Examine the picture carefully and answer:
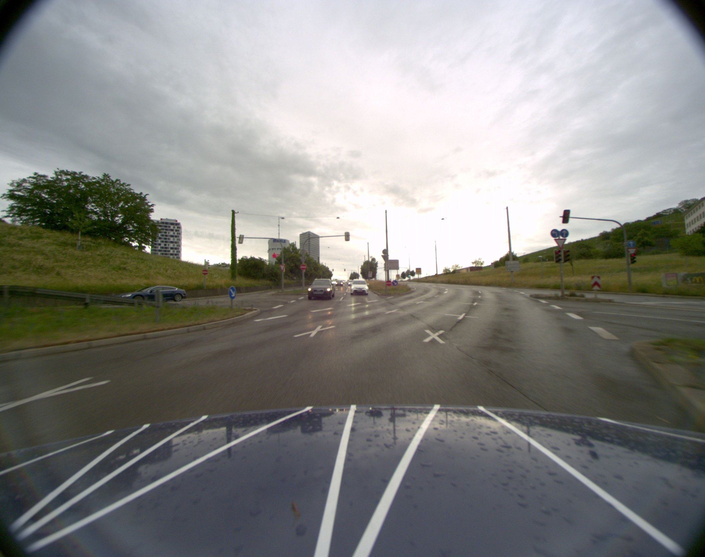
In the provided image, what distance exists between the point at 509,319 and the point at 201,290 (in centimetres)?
2711

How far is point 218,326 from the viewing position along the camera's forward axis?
8.36m

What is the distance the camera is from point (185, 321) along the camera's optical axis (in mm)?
8828

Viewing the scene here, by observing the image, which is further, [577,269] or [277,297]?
[577,269]

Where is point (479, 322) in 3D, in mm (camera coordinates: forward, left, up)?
(9566, -4842, -1600)

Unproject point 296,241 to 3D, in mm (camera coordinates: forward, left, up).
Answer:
(70887, 16416, 11295)

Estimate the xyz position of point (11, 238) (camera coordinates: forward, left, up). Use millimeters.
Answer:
(22323, 30857, 3889)

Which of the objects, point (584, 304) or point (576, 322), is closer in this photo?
point (576, 322)

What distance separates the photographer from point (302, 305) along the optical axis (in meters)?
16.0

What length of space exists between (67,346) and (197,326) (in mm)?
2858

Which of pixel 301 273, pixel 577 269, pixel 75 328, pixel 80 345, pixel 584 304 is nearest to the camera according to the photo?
pixel 80 345

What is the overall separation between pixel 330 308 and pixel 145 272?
75.5 ft

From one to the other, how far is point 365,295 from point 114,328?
21.1 m

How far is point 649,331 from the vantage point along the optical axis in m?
7.34

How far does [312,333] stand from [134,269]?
2758 centimetres

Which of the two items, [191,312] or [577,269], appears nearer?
[191,312]

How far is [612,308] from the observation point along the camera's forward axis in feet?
43.1

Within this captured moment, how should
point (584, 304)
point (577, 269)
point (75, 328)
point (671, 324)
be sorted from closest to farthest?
point (75, 328) → point (671, 324) → point (584, 304) → point (577, 269)

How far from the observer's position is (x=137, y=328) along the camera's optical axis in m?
7.76

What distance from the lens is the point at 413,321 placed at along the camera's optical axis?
10.3 metres

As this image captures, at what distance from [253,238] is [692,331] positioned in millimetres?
28696

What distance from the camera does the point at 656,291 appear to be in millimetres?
18955

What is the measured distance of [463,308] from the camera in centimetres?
1436
